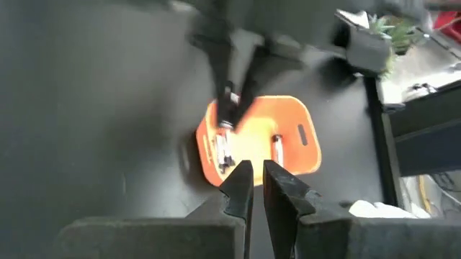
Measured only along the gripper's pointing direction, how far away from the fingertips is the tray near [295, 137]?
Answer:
9.3 in
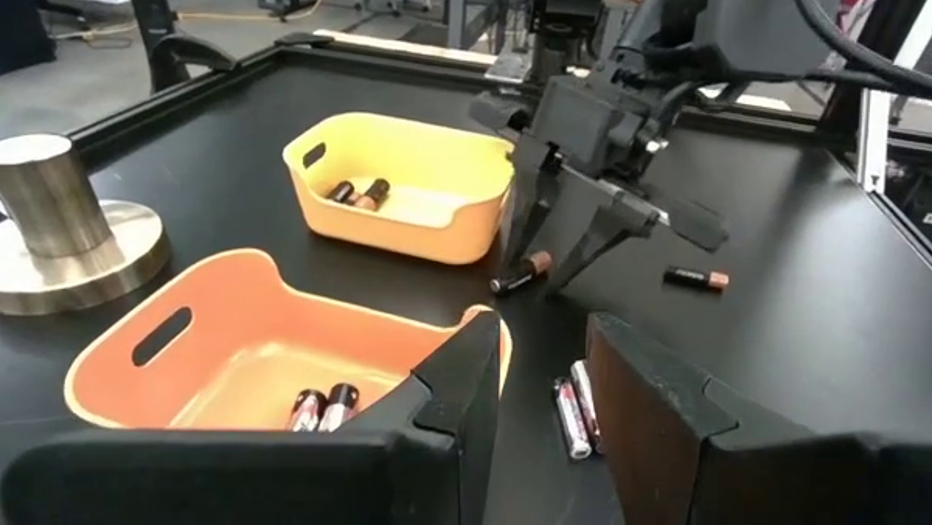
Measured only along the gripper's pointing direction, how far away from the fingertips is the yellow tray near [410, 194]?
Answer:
12.9 in
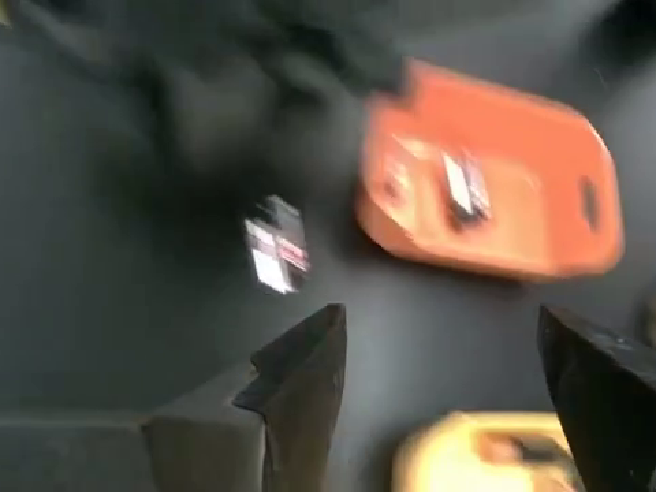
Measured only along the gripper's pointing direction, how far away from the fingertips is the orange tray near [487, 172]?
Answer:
8.5 in
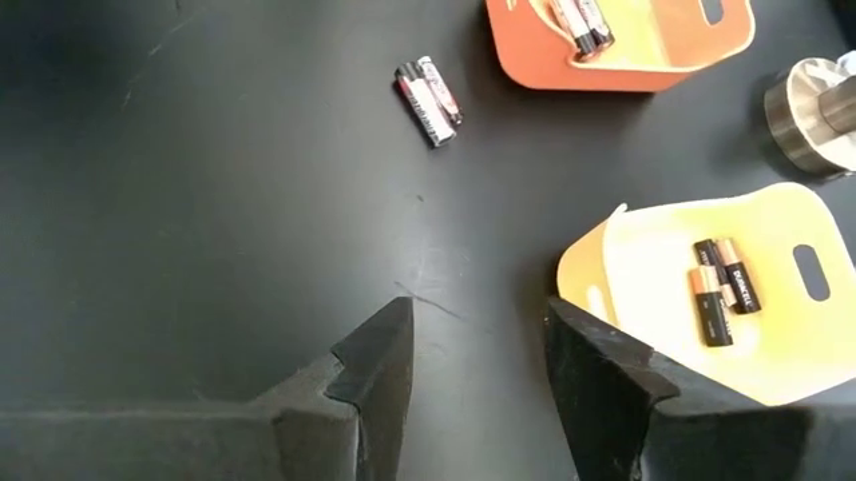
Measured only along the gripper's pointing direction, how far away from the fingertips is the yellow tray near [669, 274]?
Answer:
5.5 in
